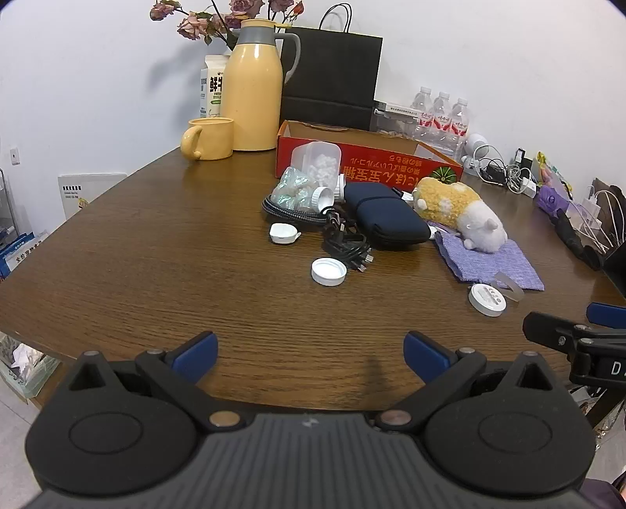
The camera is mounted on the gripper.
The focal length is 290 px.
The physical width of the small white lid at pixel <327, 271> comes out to 0.031 m.
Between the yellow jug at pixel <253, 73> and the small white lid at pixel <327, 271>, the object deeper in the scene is the yellow jug.
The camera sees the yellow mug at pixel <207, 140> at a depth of 0.510 m.
